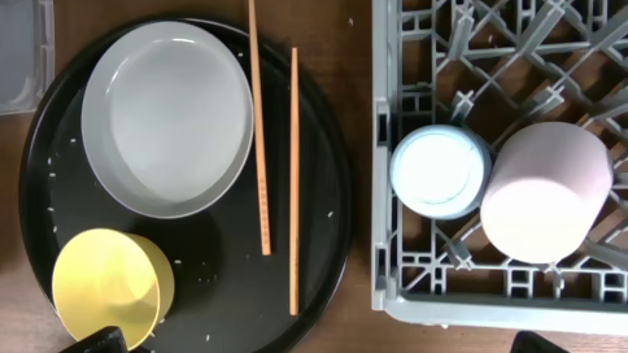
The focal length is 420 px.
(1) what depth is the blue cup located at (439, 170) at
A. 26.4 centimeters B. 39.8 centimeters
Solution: A
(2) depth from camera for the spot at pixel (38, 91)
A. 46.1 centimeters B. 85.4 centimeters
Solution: A
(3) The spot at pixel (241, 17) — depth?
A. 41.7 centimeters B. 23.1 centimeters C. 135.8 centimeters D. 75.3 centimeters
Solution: A
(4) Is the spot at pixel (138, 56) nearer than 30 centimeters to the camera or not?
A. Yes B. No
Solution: B
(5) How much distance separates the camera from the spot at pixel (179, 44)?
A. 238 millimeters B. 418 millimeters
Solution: B
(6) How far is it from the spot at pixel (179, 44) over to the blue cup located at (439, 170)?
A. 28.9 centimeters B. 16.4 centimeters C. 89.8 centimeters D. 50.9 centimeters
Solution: A
